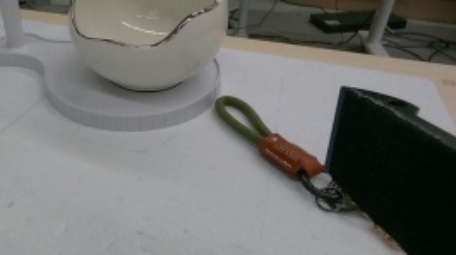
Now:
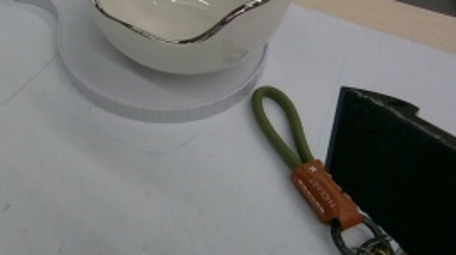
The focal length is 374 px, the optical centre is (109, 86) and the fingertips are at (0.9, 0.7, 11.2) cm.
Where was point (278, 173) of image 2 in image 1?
[249, 152]
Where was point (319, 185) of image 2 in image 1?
[282, 148]
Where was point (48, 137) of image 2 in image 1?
[44, 150]
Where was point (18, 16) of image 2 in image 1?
[6, 75]
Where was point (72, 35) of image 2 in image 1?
[58, 77]
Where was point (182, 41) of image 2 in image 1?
[151, 46]
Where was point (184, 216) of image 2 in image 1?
[175, 191]
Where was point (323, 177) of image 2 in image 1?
[285, 143]
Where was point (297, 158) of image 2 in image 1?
[260, 136]
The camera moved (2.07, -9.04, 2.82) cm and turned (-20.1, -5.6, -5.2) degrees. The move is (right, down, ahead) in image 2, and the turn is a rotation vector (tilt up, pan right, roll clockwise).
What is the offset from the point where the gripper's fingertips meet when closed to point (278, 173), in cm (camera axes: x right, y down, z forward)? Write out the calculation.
In image 1: (249, 152)
Lens distortion: small
Corrected for the turn = (249, 152) rotated by (20.1, 5.6, 5.2) degrees = (291, 34)
Shift in y = 34 - 173 = -139 px
Pixels from centre = 34 - 86 = -52 px
Depth = (focal length * move down - pixels from centre * move ahead) / shift = (374 * (-9.04) - (-52) * 2.82) / (-139) = (-3380.96 - (-146.64)) / (-139) = -3234.32 / (-139) = 23.3 cm
Right of the camera = (x - centre x) * depth / focal length = (278 - 109) * 23.3 / 374 = 10.5 cm
Down from the camera = (y - centre y) * depth / focal length = (173 - 86) * 23.3 / 374 = 5.4 cm
Offset = (right, down, depth) - fingertips = (10.5, 5.4, 23.3) - (0.9, 0.7, 11.2) = (9.6, 4.7, 12.1) cm
Would the fingertips close on that exact spot? no
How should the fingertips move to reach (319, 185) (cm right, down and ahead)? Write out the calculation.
In image 1: (282, 148)
Lens distortion: small
Corrected for the turn = (282, 148) rotated by (20.1, 5.6, 5.2) degrees = (327, 33)
Shift in y = 33 - 185 = -152 px
Pixels from centre = 33 - 86 = -53 px
Depth = (focal length * move down - pixels from centre * move ahead) / shift = (374 * (-9.04) - (-53) * 2.82) / (-152) = (-3380.96 - (-149.46)) / (-152) = -3231.5 / (-152) = 21.3 cm
Right of the camera = (x - centre x) * depth / focal length = (319 - 109) * 21.3 / 374 = 12.0 cm
Down from the camera = (y - centre y) * depth / focal length = (185 - 86) * 21.3 / 374 = 5.6 cm
Offset = (right, down, depth) - fingertips = (12.0, 5.6, 21.3) - (0.9, 0.7, 11.2) = (11.1, 4.9, 10.1) cm
Would the fingertips close on that exact spot? no
